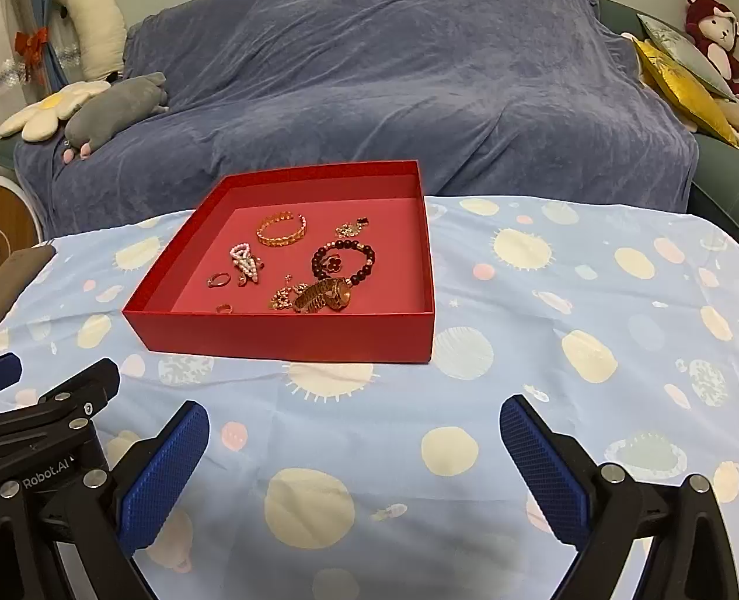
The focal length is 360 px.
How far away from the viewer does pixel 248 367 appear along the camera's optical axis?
253 millimetres

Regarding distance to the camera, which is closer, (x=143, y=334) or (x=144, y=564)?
(x=144, y=564)

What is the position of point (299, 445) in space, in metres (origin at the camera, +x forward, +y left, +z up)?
(0.208, 0.043, -0.091)

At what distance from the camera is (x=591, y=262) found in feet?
1.04

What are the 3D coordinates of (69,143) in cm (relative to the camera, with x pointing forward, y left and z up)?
(82.7, 102.7, 54.0)

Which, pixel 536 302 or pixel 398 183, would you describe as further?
pixel 398 183

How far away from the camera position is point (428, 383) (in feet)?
0.78

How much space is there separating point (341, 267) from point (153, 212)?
0.81 metres

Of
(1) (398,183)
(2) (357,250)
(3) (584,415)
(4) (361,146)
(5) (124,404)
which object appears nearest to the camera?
(3) (584,415)

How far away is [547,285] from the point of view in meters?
0.30

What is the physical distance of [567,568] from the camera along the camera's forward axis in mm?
134

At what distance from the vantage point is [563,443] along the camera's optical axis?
0.240 feet

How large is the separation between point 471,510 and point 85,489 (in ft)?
0.61

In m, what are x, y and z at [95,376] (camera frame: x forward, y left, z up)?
(0.119, 0.117, -0.034)

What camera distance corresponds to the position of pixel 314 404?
0.23m

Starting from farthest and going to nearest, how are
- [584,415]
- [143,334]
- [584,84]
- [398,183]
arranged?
[584,84]
[398,183]
[143,334]
[584,415]

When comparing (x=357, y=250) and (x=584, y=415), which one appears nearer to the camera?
(x=584, y=415)

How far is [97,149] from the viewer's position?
845mm

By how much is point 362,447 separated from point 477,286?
16.9cm

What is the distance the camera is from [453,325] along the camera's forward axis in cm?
27.4

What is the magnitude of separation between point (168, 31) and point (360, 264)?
155.1 cm

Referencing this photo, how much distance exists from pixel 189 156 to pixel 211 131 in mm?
88

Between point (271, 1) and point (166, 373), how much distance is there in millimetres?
1420
